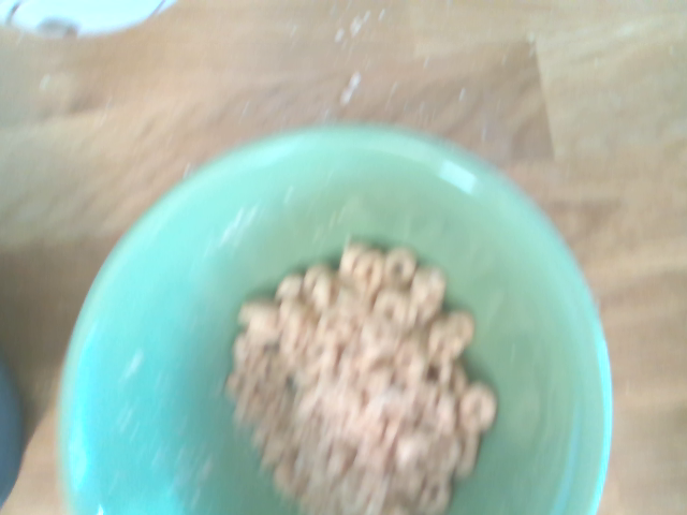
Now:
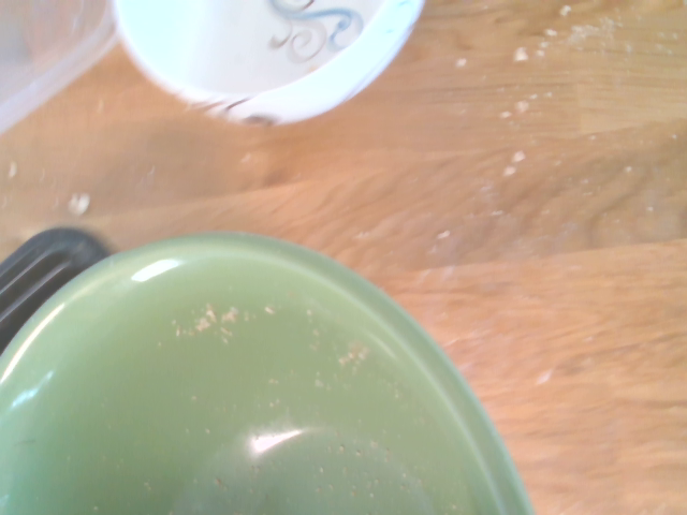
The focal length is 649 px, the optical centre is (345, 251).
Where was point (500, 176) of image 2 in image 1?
[337, 102]
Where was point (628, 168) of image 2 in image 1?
[462, 93]
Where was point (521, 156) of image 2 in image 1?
[357, 80]
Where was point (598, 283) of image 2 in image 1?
hidden
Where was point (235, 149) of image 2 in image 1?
[30, 70]
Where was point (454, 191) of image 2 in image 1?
[290, 117]
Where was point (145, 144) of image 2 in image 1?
out of view
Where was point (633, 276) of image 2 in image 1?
hidden
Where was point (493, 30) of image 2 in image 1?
out of view
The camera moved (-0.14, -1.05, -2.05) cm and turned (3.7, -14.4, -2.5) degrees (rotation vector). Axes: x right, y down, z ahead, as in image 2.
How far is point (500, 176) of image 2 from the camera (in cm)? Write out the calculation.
Same point in image 1: (337, 102)
Lens distortion: small
Without the rotation = (337, 102) rotated by (-3.7, 14.4, 2.5) degrees = (508, 145)
Shift in y = 145 − 176 = -31 px
Pixels from centre = 145 − 251 = -106 px
Depth = (focal length × move down − pixels from centre × move ahead) ÷ shift = (649 × (-1.05) − (-106) × (-2.05)) ÷ (-31) = (-681.45 − 217.3) ÷ (-31) = -898.75 ÷ (-31) = 29.0 cm
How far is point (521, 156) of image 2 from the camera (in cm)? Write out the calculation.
Same point in image 1: (357, 80)
Lens distortion: small
Without the rotation = (357, 80) rotated by (-3.7, 14.4, 2.5) degrees = (530, 123)
Shift in y = 123 − 156 = -33 px
Pixels from centre = 123 − 251 = -128 px
Depth = (focal length × move down − pixels from centre × move ahead) ÷ shift = (649 × (-1.05) − (-128) × (-2.05)) ÷ (-33) = (-681.45 − 262.4) ÷ (-33) = -943.85 ÷ (-33) = 28.6 cm
